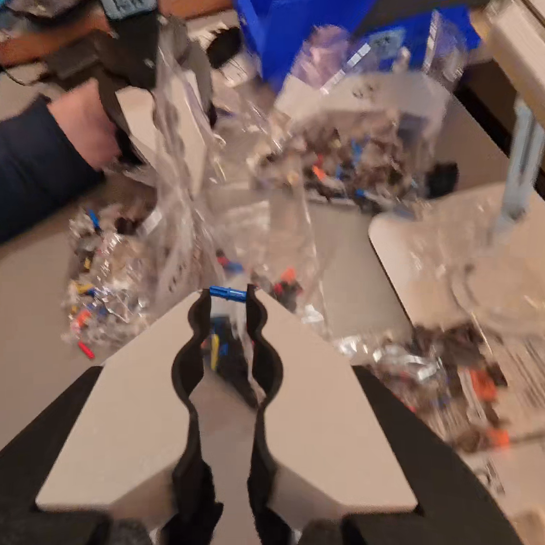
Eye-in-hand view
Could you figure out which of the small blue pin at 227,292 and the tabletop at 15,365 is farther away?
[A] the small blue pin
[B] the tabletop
B
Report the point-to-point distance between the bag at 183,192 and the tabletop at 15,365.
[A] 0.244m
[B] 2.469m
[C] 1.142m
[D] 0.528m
A
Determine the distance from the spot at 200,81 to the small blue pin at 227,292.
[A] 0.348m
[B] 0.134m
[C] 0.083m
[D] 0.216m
D
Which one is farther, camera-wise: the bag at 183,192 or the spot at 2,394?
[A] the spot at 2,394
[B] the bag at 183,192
A
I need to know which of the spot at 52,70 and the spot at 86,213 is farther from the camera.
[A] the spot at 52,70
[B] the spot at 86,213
A
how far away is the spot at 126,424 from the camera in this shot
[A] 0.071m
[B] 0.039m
A
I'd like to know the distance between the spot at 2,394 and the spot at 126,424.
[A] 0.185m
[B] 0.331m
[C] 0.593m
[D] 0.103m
B
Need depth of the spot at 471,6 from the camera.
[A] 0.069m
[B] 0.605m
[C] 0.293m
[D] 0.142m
C
